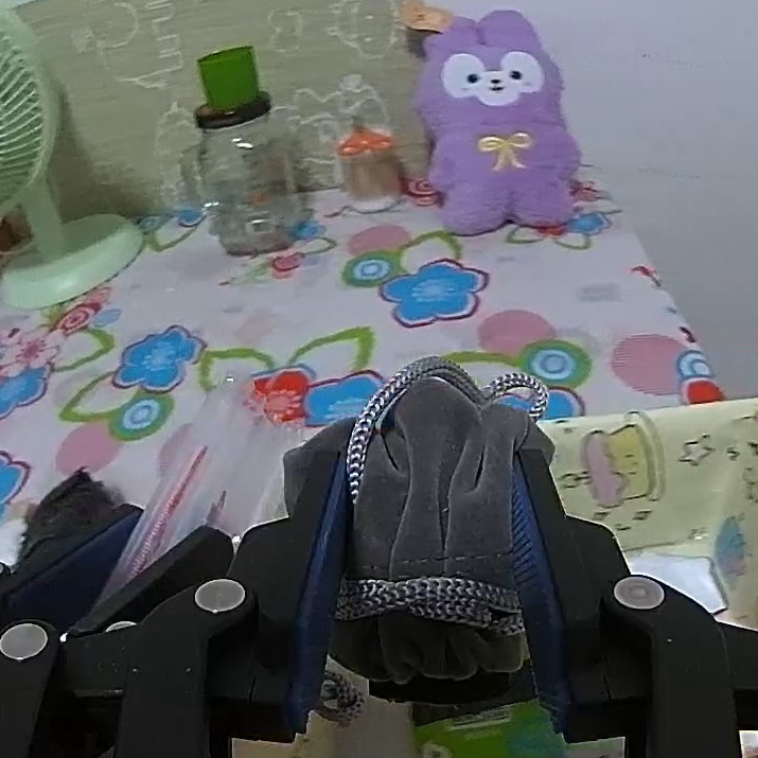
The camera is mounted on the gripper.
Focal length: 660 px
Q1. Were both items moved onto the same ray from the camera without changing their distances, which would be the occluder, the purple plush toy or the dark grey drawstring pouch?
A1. the dark grey drawstring pouch

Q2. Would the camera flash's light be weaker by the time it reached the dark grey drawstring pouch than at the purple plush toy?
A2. no

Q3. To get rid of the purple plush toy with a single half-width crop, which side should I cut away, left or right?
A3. right

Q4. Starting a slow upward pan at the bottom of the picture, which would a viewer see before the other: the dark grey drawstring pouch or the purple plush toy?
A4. the dark grey drawstring pouch

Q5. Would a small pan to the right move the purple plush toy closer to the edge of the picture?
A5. no

